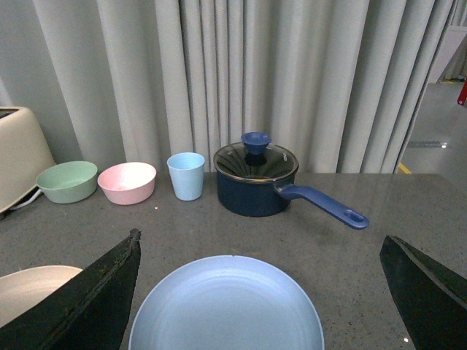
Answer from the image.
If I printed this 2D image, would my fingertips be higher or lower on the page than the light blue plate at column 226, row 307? higher
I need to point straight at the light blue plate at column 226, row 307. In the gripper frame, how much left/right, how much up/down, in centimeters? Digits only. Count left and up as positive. (1.8, -27.6)
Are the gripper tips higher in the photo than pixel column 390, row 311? yes
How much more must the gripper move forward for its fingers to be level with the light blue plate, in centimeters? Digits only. 17.5
